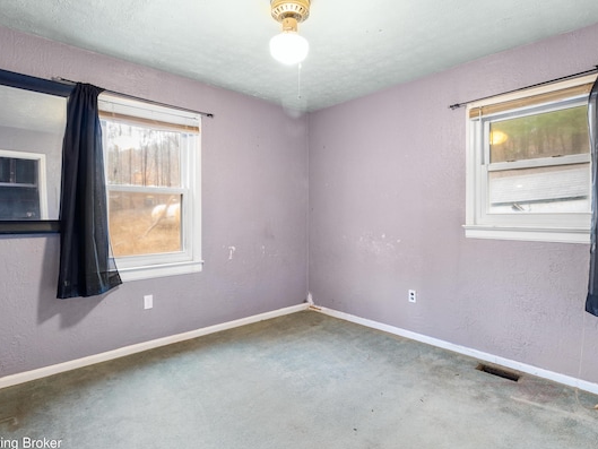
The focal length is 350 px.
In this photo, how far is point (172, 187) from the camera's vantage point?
3079mm

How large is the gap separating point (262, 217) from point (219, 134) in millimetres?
949

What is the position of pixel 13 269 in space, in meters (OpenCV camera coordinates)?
(-1.88, 0.30, 2.28)

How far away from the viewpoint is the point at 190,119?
3.09 meters

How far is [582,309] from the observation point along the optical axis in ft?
7.42

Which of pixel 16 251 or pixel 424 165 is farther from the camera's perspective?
pixel 424 165

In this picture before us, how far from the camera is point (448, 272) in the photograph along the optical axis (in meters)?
2.92

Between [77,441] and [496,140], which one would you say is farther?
[496,140]

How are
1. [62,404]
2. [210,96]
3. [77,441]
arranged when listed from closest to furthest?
[77,441] < [62,404] < [210,96]

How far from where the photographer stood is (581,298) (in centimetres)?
227

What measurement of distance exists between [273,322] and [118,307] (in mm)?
1474

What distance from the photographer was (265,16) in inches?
82.4

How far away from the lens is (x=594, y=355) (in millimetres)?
2226

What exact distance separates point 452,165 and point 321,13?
159cm

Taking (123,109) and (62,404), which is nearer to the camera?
(62,404)

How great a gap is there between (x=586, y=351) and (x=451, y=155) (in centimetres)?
162

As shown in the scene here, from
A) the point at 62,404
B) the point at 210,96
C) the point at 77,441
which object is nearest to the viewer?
the point at 77,441

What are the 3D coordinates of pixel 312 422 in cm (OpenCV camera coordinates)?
(7, 108, 190)

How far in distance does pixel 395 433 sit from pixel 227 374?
3.85ft

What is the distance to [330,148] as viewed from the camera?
12.6 ft

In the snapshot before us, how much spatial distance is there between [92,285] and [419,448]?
7.43 ft

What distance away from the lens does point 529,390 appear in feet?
7.36

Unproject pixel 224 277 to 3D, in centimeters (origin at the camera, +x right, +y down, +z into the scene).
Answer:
(-72, 51, 337)
